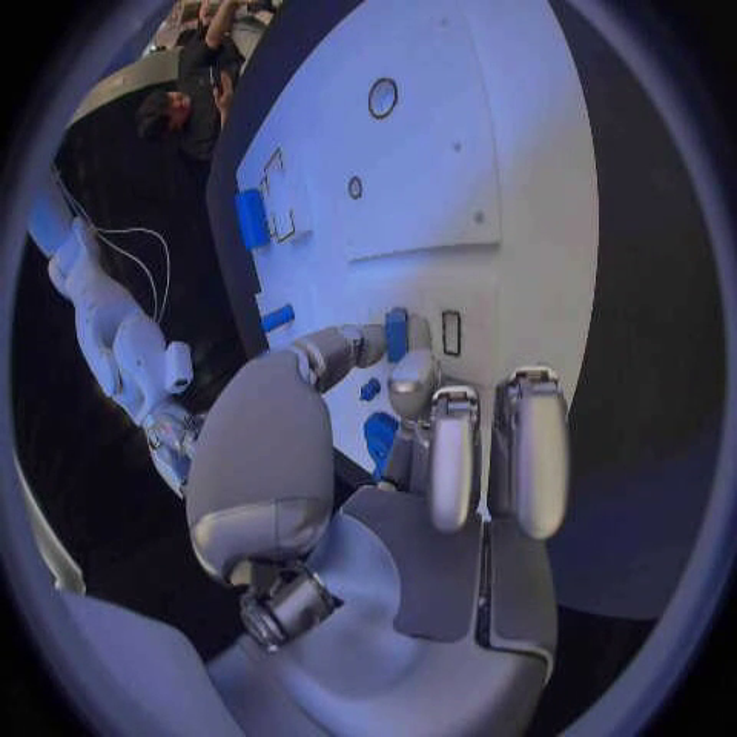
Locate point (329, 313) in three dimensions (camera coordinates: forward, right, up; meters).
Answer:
(0.194, -0.041, 0.042)

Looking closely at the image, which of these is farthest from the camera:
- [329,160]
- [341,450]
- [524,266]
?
[341,450]

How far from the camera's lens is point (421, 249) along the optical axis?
0.116 m

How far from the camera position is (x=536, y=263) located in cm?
8.0

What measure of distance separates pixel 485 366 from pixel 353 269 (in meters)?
0.111

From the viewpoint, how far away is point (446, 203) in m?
0.092

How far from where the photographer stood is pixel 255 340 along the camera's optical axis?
0.412 metres

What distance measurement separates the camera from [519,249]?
3.26 inches

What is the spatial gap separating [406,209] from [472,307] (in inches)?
2.34

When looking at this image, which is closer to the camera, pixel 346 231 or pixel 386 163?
pixel 386 163

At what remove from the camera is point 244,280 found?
33.6cm

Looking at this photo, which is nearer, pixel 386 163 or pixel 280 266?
pixel 386 163

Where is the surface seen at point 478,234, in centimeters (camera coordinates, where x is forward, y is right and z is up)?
(8.9, 5.4, 5.5)

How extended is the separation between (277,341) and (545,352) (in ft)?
1.005

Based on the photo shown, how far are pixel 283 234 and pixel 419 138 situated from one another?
137mm

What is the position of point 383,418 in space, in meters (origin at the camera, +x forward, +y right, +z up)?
(0.203, 0.011, -0.039)

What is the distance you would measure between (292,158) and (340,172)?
5.8cm

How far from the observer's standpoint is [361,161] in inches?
4.32

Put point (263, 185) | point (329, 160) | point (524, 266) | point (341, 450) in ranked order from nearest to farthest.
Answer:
point (524, 266), point (329, 160), point (263, 185), point (341, 450)

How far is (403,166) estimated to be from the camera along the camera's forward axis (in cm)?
9.6

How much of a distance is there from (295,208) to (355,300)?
0.086 m

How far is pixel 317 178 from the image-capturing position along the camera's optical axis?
0.140 meters
